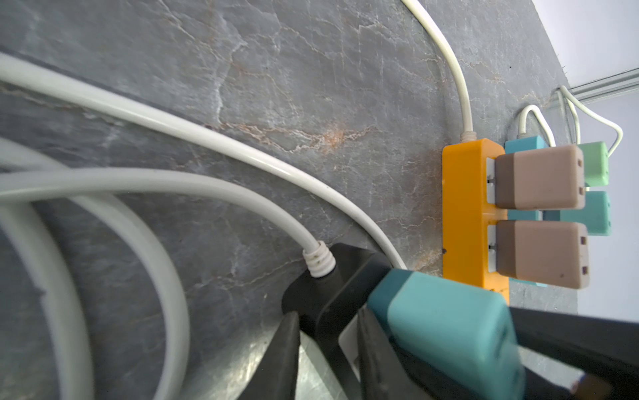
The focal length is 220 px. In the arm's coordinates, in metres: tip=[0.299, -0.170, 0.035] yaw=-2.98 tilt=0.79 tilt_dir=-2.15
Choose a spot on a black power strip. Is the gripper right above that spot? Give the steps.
Black power strip: at (345, 273)
Where the gripper would land: (321, 326)
Error right in the image ≈ 0.012 m
Error up in the image ≈ 0.019 m
Image right, in the arm's axes = (cos(yaw), sin(yaw)) = (cos(-2.98), sin(-2.98)) = (-0.987, -0.161)
Image up, in the arm's axes = (-sin(yaw), cos(yaw)) = (0.161, -0.987)
Move = error right × image right + error up × image up = 0.012 × (-0.987, -0.161) + 0.019 × (0.161, -0.987) = (-0.009, -0.021) m
Goal = tip + move = (0.299, -0.170) + (-0.009, -0.021) = (0.290, -0.191) m
Length of the move = √((-0.009)² + (-0.021)²) = 0.023 m
Lined up (within 0.02 m)? 0.023 ≥ 0.02, so no
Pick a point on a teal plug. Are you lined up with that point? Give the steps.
Teal plug: at (446, 329)
Where the gripper would land: (321, 326)
Error right in the image ≈ 0.020 m
Error up in the image ≈ 0.010 m
Image right, in the arm's axes = (cos(yaw), sin(yaw)) = (cos(-2.98), sin(-2.98)) = (-0.987, -0.161)
Image up, in the arm's axes = (-sin(yaw), cos(yaw)) = (0.161, -0.987)
Move = error right × image right + error up × image up = 0.020 × (-0.987, -0.161) + 0.010 × (0.161, -0.987) = (-0.018, -0.013) m
Goal = tip + move = (0.299, -0.170) + (-0.018, -0.013) = (0.281, -0.183) m
Length of the move = √((-0.018)² + (-0.013)²) = 0.022 m
Lined up (within 0.02 m)? 0.022 ≥ 0.02, so no
